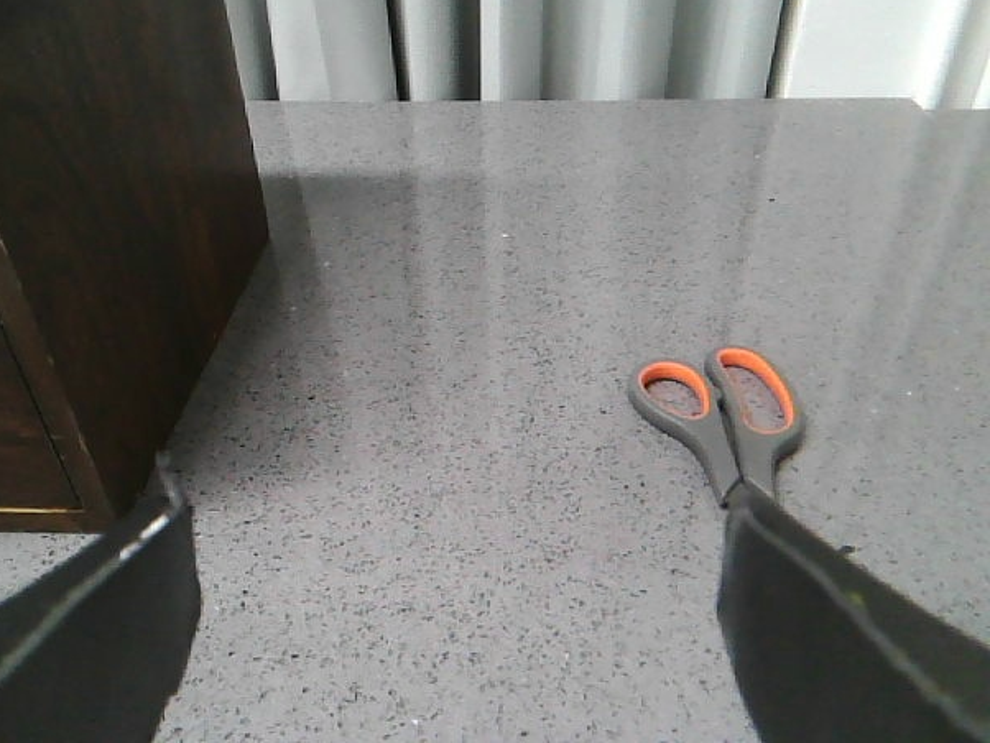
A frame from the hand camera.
Once the photo is flipped left to right, which side of the frame holds the scissors, right or left?
=> left
If the robot grabbed at the view's centre and missed the scissors, on which side of the scissors did that attempt land, left or right?
=> left
